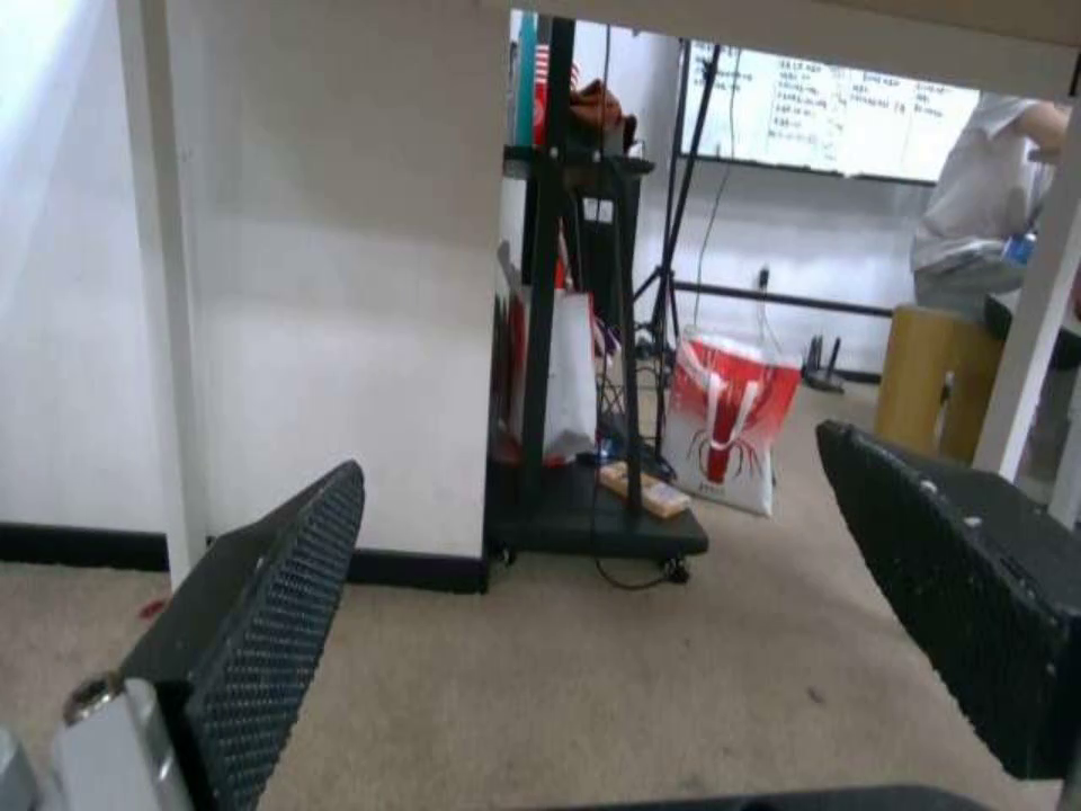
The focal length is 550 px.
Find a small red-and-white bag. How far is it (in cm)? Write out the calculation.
Pixel: (726, 433)
Endpoints: (667, 408), (779, 433)
Apparent size = sqrt((779 - 667)^2 + (433 - 408)^2) = 115 px
True size: about 26.8 cm
Distance from the camera = focal length * true size / apparent size = 550 * 26.8 / 115 = 128.2 cm
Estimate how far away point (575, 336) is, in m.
1.10
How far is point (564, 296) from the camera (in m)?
1.08
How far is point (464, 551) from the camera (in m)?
0.91
